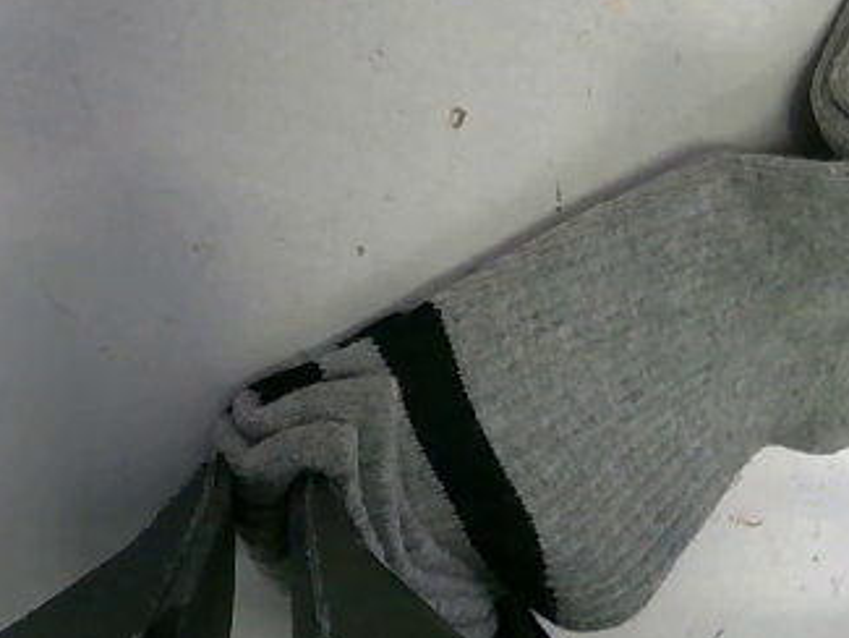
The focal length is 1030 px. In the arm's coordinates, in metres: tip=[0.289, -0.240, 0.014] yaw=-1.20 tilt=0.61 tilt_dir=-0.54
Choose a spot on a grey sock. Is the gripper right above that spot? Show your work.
Grey sock: at (528, 437)
Spot straight below the gripper: (254, 480)
Error right in the image ≈ 0.048 m
Error up in the image ≈ -0.005 m, after correcting for the viewing angle (in raw pixels, the point is above the landing spot)
Image right, in the arm's axes = (cos(yaw), sin(yaw)) = (cos(-1.20), sin(-1.20)) = (0.362, -0.932)
Image up, in the arm's axes = (-sin(yaw), cos(yaw)) = (0.932, 0.362)
Move = error right · image right + error up · image up = 0.048 · (0.362, -0.932) + (-0.005) · (0.932, 0.362) = (0.013, -0.047) m
Target = tip + move = (0.289, -0.240) + (0.013, -0.047) = (0.302, -0.287) m
Length of the move = √(0.013² + (-0.047)²) = 0.049 m
Lined up (within 0.02 m)? 0.049 ≥ 0.02, so no
